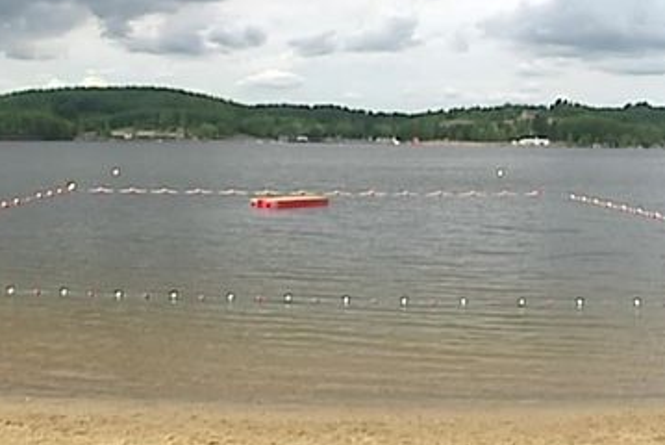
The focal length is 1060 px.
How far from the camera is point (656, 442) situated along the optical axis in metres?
11.7

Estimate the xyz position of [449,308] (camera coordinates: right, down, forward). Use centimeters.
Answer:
(247, 183, 2250)

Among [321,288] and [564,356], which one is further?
[321,288]

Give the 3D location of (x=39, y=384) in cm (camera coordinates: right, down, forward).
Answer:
(-414, 230, 1557)

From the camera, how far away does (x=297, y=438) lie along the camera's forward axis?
12.2 meters

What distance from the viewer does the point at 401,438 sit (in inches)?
477

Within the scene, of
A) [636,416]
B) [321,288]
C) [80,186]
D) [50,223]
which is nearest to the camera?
[636,416]

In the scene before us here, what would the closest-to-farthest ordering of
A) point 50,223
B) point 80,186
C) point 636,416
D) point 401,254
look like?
1. point 636,416
2. point 401,254
3. point 50,223
4. point 80,186

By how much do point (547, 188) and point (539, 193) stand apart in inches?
291

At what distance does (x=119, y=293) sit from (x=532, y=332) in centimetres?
1023

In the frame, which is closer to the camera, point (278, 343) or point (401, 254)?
point (278, 343)

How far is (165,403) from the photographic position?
14422mm

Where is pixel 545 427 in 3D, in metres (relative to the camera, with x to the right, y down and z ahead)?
(2.56, 2.47, 12.73)

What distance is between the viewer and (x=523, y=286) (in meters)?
26.0

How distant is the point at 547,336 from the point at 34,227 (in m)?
28.8

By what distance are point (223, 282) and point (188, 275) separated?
1.91m

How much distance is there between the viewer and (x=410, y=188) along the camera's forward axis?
75.9 meters

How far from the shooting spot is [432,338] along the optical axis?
1901cm

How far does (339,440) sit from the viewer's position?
1203 centimetres

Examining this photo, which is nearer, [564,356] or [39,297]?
[564,356]

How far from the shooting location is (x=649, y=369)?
53.2 feet

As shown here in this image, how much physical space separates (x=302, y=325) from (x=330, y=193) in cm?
4783

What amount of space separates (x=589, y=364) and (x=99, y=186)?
63131mm
